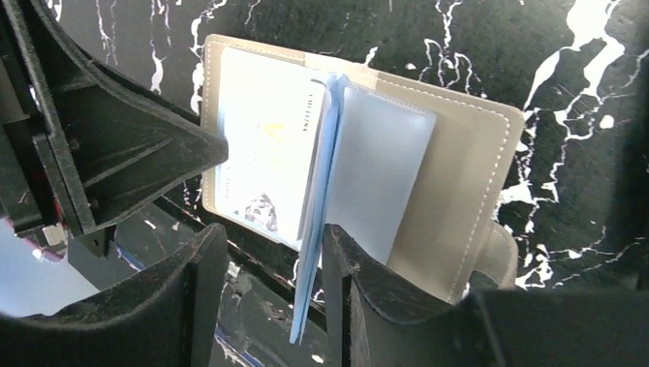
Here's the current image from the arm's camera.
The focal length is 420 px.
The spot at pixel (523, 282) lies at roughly 181 millimeters from the camera.
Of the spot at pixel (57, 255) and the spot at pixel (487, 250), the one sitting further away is the spot at pixel (57, 255).
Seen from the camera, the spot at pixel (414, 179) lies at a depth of 180 millimeters.
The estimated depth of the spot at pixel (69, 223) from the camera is 160 millimeters.
